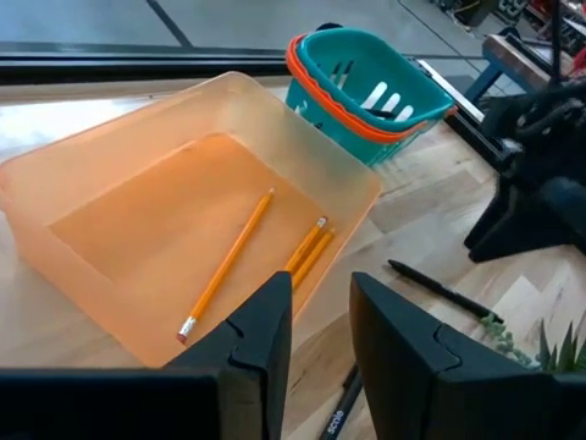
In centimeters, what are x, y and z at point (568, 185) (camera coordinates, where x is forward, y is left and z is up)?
(27.3, -19.1, 2.4)

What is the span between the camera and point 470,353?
62 mm

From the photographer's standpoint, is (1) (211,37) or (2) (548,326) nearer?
(2) (548,326)

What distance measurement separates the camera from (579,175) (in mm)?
302

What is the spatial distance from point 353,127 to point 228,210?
15.1 centimetres

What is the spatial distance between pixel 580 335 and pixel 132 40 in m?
2.20

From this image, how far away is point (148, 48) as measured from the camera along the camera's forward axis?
203.8 cm

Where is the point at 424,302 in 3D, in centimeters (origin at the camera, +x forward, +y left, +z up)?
(39.9, -13.3, -8.3)

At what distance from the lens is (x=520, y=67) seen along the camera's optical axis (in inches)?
59.59

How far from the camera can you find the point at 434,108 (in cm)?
54.0

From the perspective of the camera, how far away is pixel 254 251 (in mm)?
345

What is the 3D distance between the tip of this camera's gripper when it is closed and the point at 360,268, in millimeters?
288

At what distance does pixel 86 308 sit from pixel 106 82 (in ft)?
0.83

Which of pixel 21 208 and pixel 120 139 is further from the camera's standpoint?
pixel 120 139

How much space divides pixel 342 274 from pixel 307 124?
14.9 cm

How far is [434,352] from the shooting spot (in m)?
0.06

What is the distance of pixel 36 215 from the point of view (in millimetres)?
263

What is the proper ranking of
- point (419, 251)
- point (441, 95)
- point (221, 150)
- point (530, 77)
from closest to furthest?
1. point (221, 150)
2. point (419, 251)
3. point (441, 95)
4. point (530, 77)

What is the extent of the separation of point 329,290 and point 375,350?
0.28 meters

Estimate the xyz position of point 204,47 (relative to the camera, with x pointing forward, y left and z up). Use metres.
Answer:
(2.280, 0.511, 0.997)

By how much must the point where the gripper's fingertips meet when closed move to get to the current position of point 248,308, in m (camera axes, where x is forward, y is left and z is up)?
(-0.027, 0.019, 0.002)

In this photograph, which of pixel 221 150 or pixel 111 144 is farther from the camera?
pixel 221 150

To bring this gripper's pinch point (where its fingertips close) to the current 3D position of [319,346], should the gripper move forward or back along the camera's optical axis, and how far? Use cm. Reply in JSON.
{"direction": "forward", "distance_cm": 20.6}

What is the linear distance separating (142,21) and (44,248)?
2347 millimetres

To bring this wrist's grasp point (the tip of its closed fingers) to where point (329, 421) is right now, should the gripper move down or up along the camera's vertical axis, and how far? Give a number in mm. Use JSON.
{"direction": "down", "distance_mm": 123}

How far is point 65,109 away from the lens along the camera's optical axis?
0.35 metres

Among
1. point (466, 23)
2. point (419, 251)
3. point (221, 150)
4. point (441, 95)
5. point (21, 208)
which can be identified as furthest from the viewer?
point (466, 23)
